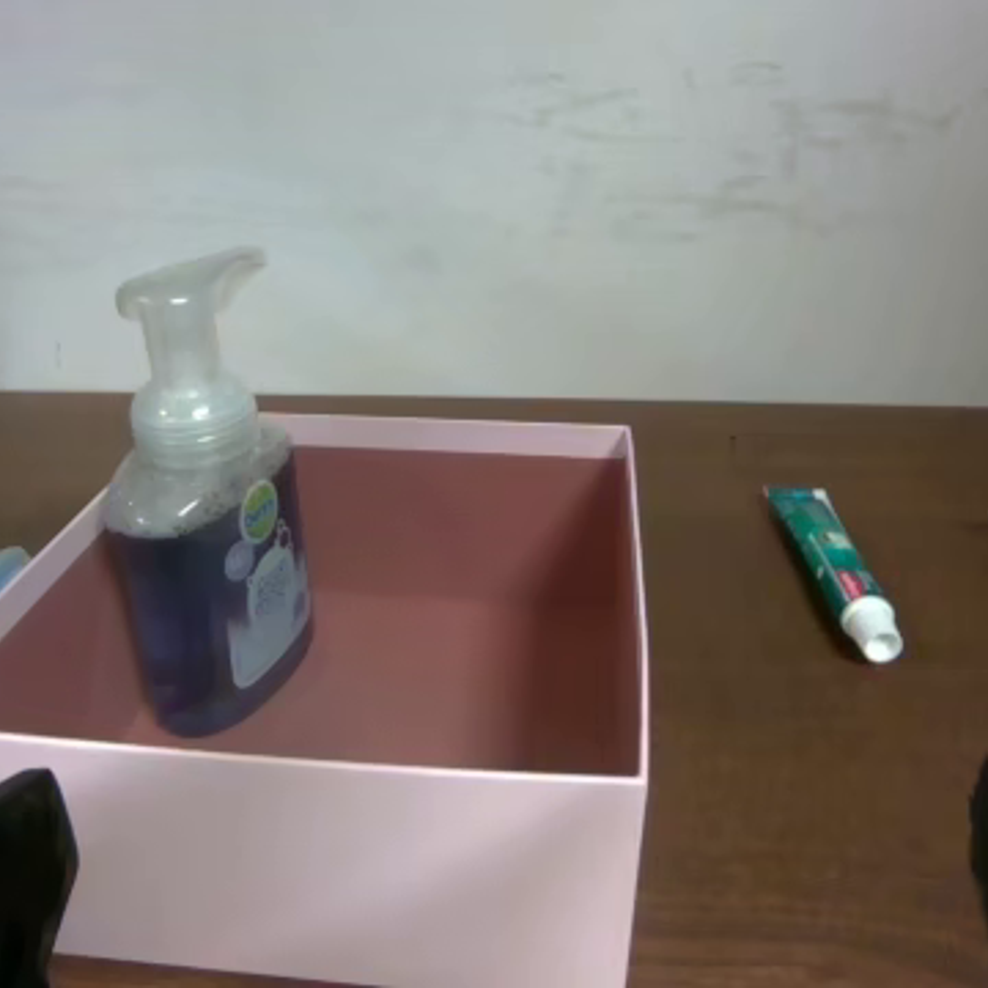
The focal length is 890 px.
How far is the toothpaste tube near (843, 577) from my fingertips, in centimetres? 34.3 centimetres.
